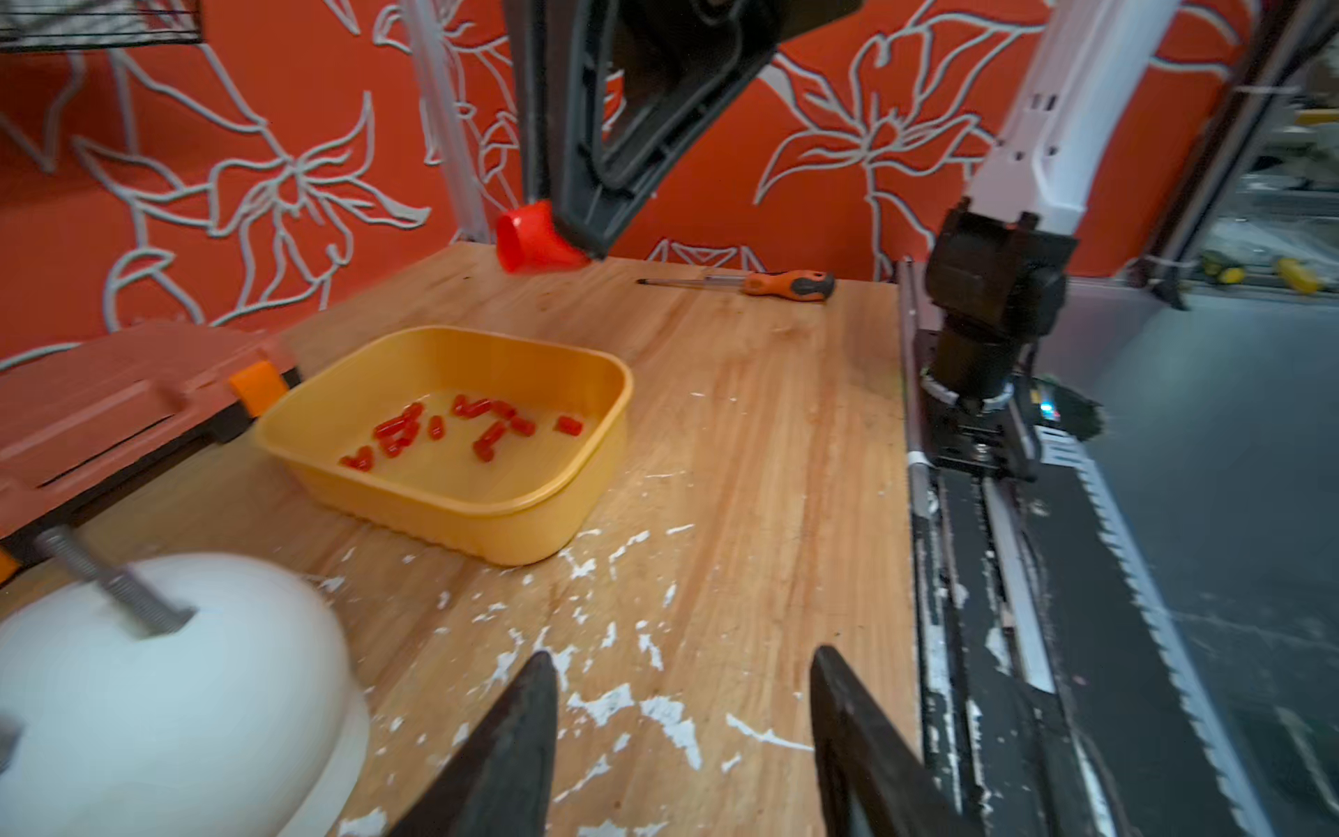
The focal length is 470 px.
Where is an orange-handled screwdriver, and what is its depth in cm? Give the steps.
Location: (806, 286)
Endpoints: (664, 286), (835, 286)
Apparent span = 835 - 664 = 171 px
Real span ≈ 21.6 cm
Distance = focal length × real span / apparent span = 470 × 21.6 / 171 = 59.4 cm
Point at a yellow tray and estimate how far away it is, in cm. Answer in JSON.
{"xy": [504, 510], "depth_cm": 25.1}
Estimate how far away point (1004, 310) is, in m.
0.335
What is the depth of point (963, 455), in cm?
35.7
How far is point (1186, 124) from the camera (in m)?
0.511
